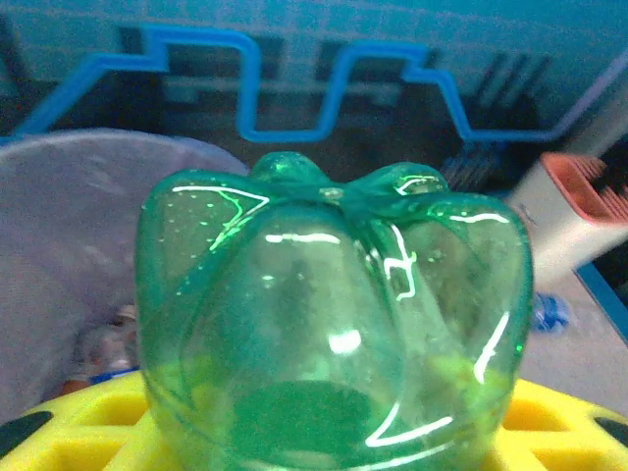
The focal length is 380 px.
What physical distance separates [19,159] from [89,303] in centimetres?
20.1

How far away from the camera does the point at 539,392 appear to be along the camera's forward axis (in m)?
0.07

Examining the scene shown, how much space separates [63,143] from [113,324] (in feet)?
0.81

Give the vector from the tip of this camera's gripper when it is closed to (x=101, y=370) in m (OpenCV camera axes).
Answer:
(-0.215, 0.102, 0.287)

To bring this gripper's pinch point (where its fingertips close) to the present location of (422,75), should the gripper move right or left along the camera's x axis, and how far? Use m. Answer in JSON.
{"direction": "right", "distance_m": 0.148}

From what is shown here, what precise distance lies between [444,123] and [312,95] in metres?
0.24

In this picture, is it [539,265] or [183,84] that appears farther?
[539,265]

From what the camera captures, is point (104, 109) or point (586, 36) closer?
point (104, 109)

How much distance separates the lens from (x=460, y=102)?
1.919 feet

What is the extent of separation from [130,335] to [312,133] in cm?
35.2

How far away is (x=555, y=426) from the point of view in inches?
2.52

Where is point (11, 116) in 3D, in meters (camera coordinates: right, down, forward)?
(-0.332, -0.130, 0.414)

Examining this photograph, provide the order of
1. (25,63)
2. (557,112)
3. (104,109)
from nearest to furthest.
(25,63), (104,109), (557,112)

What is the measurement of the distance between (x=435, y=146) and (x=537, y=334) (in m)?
0.35

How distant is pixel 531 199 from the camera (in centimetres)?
57.8

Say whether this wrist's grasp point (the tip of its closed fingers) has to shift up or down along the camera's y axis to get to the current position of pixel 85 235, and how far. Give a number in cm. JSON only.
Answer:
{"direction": "up", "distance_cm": 3.3}

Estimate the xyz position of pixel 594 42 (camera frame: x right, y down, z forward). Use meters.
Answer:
(0.412, -0.283, 0.556)

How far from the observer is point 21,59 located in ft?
1.22

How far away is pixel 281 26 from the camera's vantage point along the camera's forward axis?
16.44 inches

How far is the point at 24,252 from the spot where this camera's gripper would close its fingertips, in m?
0.32

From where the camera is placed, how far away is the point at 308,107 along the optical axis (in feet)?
1.69

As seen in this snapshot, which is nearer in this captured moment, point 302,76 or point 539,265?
point 302,76

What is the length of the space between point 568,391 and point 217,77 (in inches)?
26.20

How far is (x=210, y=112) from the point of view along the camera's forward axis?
480 millimetres

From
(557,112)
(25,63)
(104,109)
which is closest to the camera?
(25,63)

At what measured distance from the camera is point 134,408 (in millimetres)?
71

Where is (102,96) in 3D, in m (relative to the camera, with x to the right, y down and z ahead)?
(-0.237, -0.155, 0.424)
